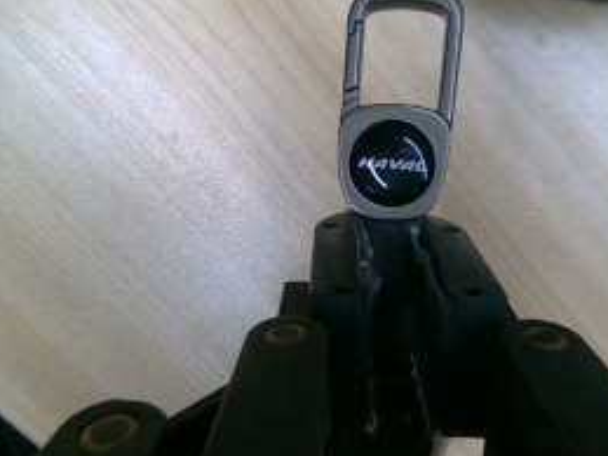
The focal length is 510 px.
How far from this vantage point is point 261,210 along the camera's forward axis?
148 mm

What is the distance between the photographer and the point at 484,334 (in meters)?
0.07

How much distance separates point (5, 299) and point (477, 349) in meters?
0.14

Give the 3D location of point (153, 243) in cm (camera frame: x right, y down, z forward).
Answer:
(-4.3, 0.5, 15.3)

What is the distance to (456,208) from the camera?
14.3 centimetres

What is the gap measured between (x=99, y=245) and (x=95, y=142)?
0.03m

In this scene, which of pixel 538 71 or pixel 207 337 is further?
pixel 207 337

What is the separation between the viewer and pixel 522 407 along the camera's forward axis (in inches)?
2.43

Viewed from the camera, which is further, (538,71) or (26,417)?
(26,417)

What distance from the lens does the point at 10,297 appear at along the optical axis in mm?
160

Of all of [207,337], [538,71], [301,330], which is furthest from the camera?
[207,337]

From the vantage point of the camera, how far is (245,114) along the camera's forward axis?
5.63 inches

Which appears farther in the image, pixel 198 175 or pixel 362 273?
pixel 198 175

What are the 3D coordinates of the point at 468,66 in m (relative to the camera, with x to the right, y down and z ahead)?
(0.044, -0.043, 0.135)

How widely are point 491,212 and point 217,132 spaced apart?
8.1 centimetres

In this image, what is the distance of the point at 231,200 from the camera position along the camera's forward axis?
0.15 meters

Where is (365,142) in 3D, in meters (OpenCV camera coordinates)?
(0.011, -0.015, 0.089)

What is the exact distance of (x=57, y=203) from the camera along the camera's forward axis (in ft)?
0.50

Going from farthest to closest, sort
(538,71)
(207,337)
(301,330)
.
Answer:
(207,337) → (538,71) → (301,330)

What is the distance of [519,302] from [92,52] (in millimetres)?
139

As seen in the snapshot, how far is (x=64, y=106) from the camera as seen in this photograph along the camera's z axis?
0.15 metres

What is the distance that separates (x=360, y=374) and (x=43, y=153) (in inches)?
4.61
